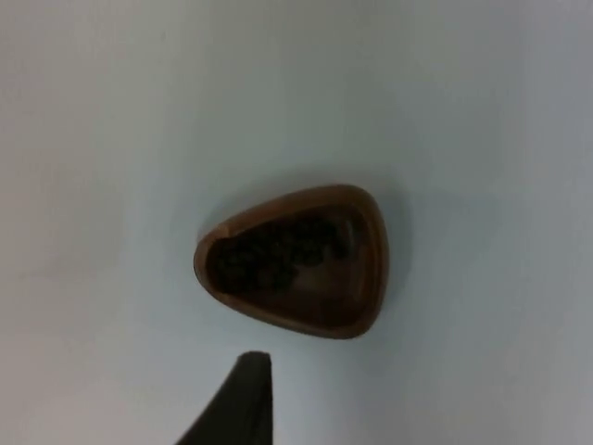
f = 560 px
Give me the depth of the spot at pixel (x=31, y=376).
A) 11 cm
B) 30 cm
C) 18 cm
D) 7 cm

B

Looking at this photo, what's the depth of the spot at pixel (x=233, y=352)?
A) 16 cm
B) 30 cm

B

Give the depth of the spot at pixel (x=214, y=206) relative to the camera.
A) 60 cm
B) 123 cm
C) 29 cm

C

If I'm looking through this camera, how far away is the spot at pixel (x=531, y=145)?
A) 3 cm
B) 30 cm
C) 7 cm
D) 14 cm

B

Give me the direct distance from the spot at pixel (x=228, y=80) to the spot at pixel (x=214, y=206).
A) 7 cm
B) 4 cm

A

Find the depth of the spot at pixel (x=228, y=80).
A) 10 cm
B) 29 cm
C) 6 cm
D) 17 cm

B

